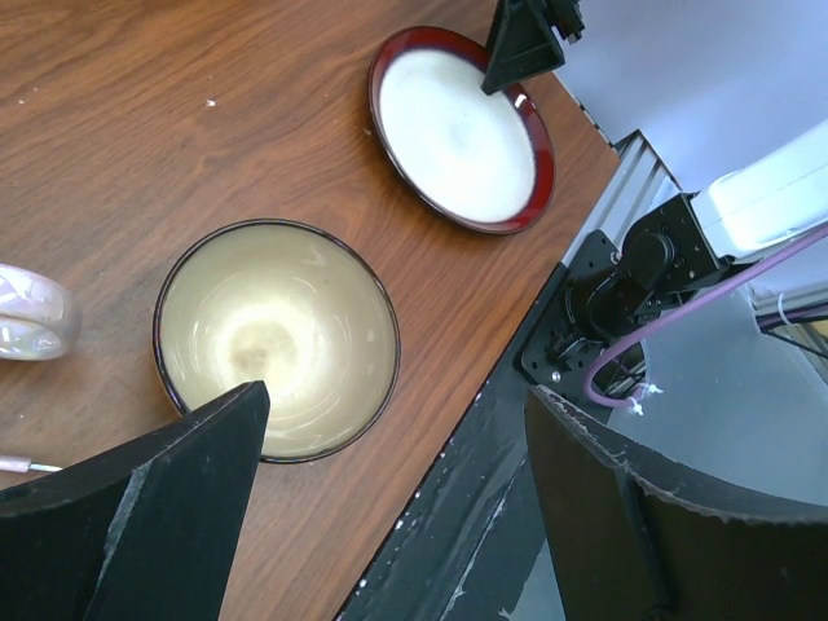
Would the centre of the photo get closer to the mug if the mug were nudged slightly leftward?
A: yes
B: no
B
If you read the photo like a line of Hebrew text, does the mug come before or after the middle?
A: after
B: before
A
